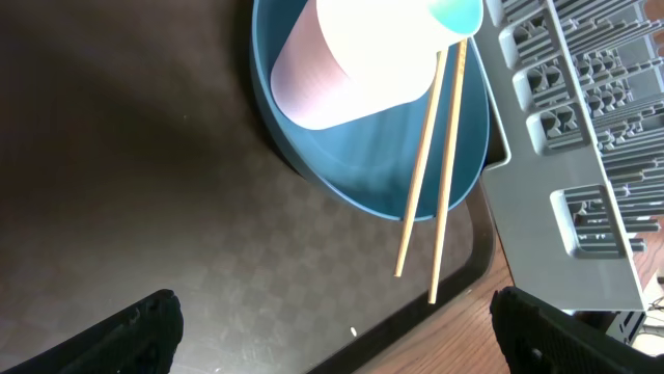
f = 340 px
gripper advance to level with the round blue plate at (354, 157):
6.5 in
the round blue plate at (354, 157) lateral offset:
Right: 0.6 in
